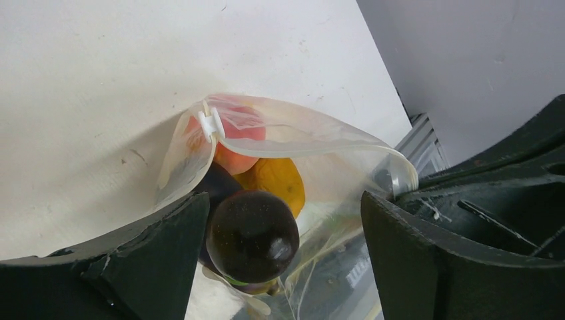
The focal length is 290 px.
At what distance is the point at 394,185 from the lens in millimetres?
154

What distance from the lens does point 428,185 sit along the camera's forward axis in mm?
156

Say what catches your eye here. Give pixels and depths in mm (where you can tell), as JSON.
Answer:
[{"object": "zipper", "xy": [313, 150], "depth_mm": 150}, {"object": "white slider clip", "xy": [210, 123]}, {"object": "eggplant", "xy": [252, 236], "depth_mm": 176}]

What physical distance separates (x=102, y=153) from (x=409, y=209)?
301 millimetres

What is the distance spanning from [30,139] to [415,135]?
0.648 metres

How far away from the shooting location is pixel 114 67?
0.315 m

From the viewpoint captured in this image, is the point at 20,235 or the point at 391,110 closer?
the point at 20,235

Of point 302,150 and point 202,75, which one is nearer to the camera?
point 302,150

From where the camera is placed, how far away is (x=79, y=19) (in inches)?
11.83

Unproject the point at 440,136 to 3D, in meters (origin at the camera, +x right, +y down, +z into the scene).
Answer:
(0.374, -0.075, 0.683)

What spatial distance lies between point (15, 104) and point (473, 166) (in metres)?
0.378

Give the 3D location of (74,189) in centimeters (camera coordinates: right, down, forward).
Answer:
(-21.0, 2.1, 28.7)

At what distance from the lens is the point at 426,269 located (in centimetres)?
7.9

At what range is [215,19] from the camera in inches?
15.28

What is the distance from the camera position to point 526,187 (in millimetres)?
154

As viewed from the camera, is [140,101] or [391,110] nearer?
[140,101]

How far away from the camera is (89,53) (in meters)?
0.303

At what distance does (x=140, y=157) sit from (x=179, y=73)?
114 millimetres
